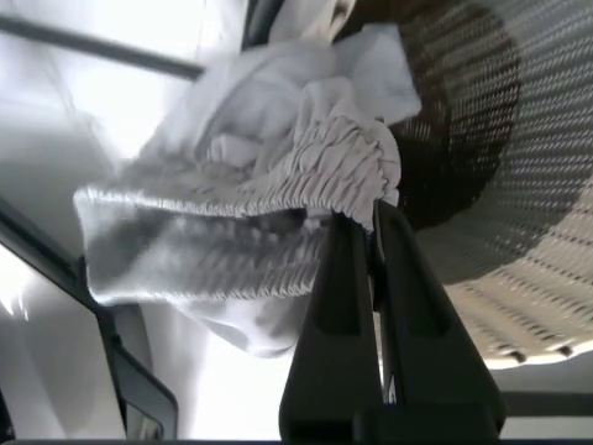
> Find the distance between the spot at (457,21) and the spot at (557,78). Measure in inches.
Around 6.4 inches.
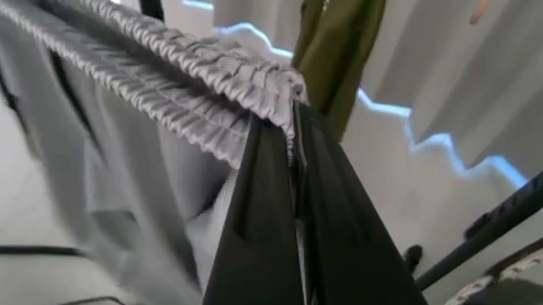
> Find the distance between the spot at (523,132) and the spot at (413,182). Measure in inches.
Around 12.6 inches.
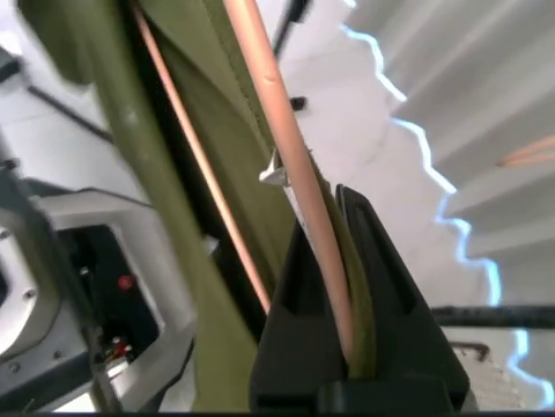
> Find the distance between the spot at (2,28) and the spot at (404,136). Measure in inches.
Around 51.9 inches.
